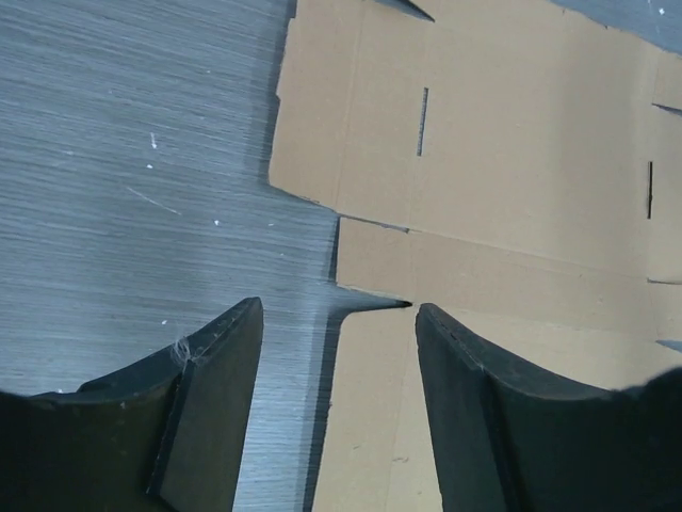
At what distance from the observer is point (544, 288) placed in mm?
359

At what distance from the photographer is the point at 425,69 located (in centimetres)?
34.4

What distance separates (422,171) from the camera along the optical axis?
0.333m

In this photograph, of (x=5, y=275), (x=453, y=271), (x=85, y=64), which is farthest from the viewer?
(x=453, y=271)

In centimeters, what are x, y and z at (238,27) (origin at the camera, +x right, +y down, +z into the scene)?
(-7.5, -16.7, 29.9)

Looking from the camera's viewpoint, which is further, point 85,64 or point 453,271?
point 453,271

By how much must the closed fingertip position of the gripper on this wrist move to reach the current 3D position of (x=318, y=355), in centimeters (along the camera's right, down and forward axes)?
(-1.4, 5.2, 14.4)

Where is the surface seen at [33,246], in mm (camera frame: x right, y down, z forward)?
(-185, -7, 248)

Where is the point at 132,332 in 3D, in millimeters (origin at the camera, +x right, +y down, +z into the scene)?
(-131, 46, 259)

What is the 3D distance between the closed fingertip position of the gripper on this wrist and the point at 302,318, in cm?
14.7

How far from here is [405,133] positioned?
33.2 centimetres

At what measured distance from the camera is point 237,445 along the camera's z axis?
116 mm

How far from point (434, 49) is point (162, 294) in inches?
11.37

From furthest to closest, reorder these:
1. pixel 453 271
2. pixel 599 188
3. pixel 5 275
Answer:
pixel 599 188 → pixel 453 271 → pixel 5 275

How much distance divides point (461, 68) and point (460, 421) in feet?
1.107

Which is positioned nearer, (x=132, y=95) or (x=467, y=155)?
(x=132, y=95)

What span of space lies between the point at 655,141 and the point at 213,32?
0.433m

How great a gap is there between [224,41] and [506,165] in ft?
0.810

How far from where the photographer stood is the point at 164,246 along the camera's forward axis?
27.0cm

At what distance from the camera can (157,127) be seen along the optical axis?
0.904 ft

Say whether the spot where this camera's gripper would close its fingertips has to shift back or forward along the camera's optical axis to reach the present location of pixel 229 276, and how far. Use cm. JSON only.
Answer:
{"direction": "forward", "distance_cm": 13.1}

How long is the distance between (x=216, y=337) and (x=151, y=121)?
0.732ft

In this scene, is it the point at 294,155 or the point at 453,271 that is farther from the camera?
the point at 453,271

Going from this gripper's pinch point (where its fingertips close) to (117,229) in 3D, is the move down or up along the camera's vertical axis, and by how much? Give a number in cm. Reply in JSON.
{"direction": "up", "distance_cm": 3.5}

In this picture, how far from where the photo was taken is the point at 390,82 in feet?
1.091

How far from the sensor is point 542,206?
36.7 centimetres

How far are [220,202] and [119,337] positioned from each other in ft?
0.349
